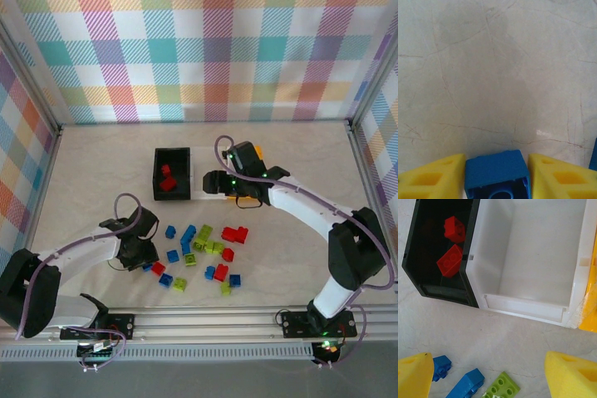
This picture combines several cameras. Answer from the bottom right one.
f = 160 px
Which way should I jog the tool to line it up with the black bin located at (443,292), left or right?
Going by the photo, left.

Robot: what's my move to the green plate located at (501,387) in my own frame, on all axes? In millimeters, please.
You'd move 19 millimetres to the right, 134 millimetres down and 77 millimetres forward.

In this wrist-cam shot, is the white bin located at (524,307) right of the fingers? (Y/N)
Y

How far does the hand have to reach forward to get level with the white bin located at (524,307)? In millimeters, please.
The white bin located at (524,307) is 97 millimetres ahead.

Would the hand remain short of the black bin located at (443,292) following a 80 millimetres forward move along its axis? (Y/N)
Y

